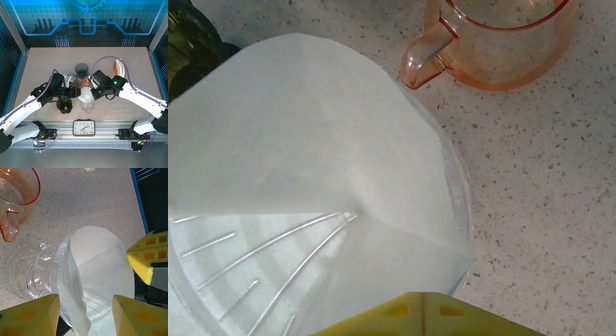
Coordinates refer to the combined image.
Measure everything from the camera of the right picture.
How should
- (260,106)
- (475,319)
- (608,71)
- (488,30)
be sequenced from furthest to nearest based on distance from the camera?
(608,71), (488,30), (260,106), (475,319)

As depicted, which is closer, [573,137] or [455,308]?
[455,308]

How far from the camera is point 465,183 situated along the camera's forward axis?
0.880 ft

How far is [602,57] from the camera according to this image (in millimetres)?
255

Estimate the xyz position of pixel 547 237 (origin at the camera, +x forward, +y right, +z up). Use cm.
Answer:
(26.1, 11.3, -5.0)

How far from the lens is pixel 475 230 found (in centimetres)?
27.2

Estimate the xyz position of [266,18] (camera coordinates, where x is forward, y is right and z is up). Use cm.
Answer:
(30.7, -10.1, 12.1)

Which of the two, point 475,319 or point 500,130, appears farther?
point 500,130

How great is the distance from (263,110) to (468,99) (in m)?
0.18

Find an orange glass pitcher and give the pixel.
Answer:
[506, 9]

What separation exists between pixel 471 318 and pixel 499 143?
0.21 metres

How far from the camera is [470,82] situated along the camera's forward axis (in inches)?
10.12

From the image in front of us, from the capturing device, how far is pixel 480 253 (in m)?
0.27

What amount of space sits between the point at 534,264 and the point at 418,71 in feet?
0.53

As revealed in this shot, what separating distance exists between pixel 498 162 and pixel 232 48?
22.7 cm

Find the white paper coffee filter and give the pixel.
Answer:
(295, 142)

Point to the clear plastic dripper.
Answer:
(219,295)

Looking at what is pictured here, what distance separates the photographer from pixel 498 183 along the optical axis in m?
0.27

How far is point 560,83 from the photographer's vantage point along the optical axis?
0.26 meters

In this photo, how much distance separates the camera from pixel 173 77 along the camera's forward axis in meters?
0.29
